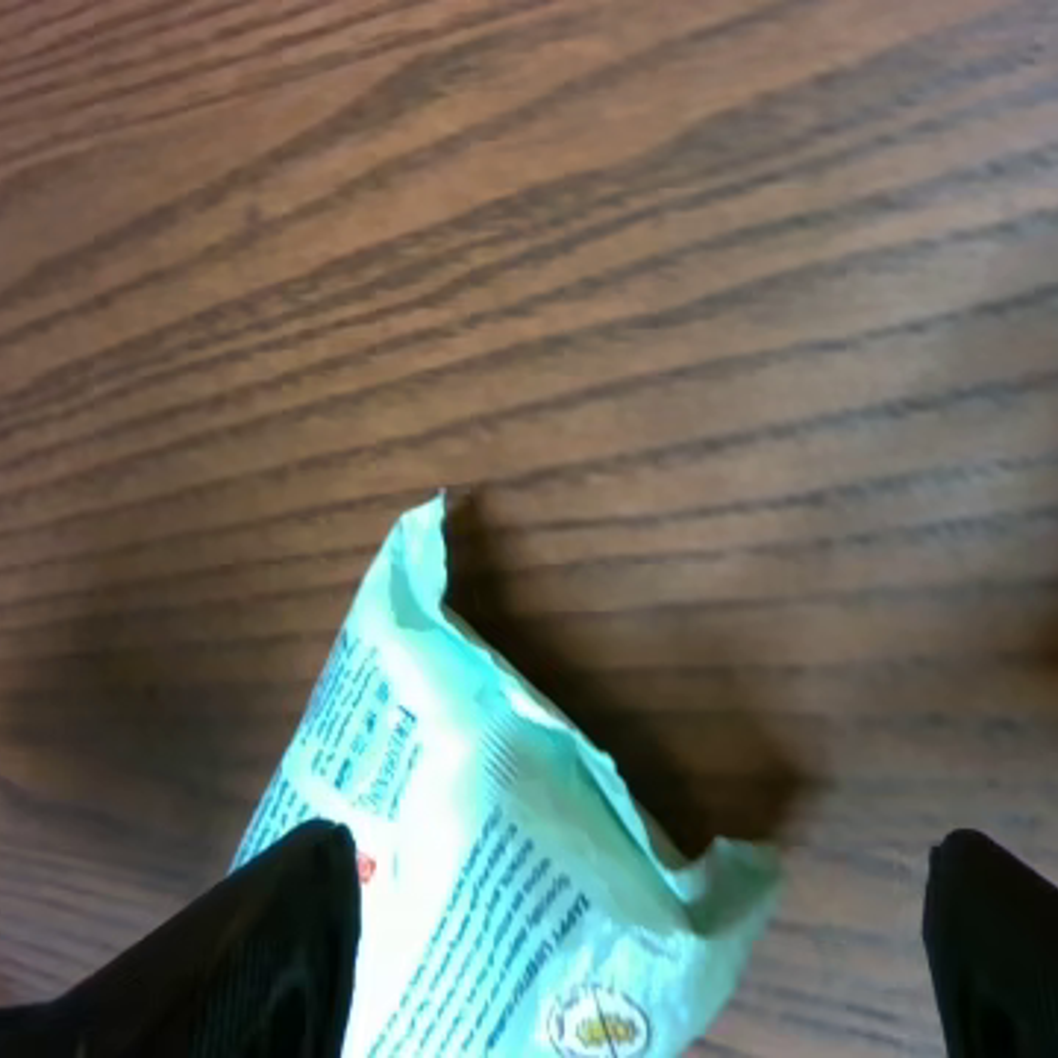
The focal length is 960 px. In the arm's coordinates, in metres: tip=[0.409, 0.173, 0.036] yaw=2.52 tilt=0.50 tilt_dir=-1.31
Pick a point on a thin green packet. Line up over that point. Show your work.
Thin green packet: at (556, 941)
Spot straight below the gripper: (769, 741)
Offset right in the picture ≈ -0.018 m
Offset up in the picture ≈ -0.019 m
Picture right, in the arm's axes = (cos(yaw), sin(yaw)) = (cos(2.52), sin(2.52)) = (-0.813, 0.582)
Picture up, in the arm's axes = (-sin(yaw), cos(yaw)) = (-0.582, -0.813)
Move = offset right × picture right + offset up × picture up = -0.018 × (-0.813, 0.582) + (-0.019) × (-0.582, -0.813) = (0.026, 0.005) m
Target = tip + move = (0.409, 0.173) + (0.026, 0.005) = (0.435, 0.178) m
Length of the move = √(0.026² + 0.005²) = 0.026 m
Lined up before the move (within 0.02 m)? 0.026 ≥ 0.02, so no
